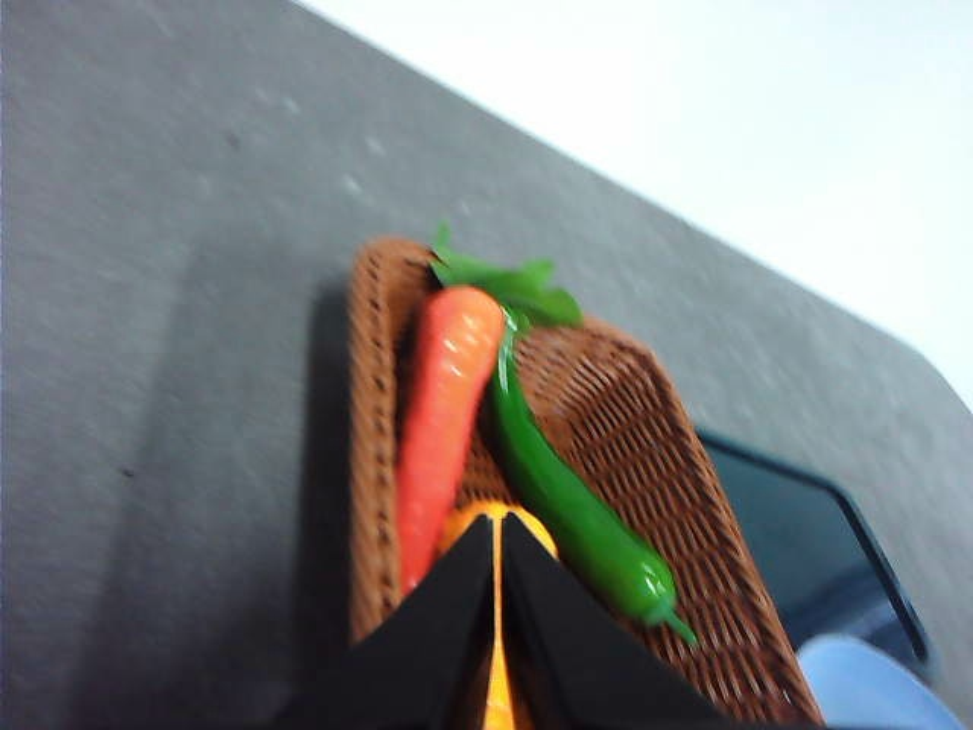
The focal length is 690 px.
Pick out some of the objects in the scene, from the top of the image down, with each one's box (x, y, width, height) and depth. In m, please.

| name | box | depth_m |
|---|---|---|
| brown wicker basket | [350, 239, 471, 483] | 0.405 |
| orange carrot | [397, 286, 108, 309] | 0.308 |
| dark green tray | [699, 432, 234, 248] | 0.497 |
| light blue bowl | [798, 636, 166, 94] | 0.398 |

